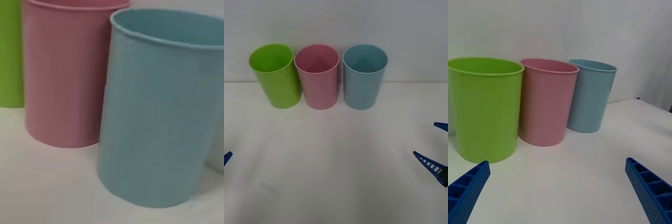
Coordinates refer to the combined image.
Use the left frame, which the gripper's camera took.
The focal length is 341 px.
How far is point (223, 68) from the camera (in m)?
0.339
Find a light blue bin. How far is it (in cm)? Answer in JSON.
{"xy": [168, 123], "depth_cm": 37.9}
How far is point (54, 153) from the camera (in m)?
0.542
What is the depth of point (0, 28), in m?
0.567
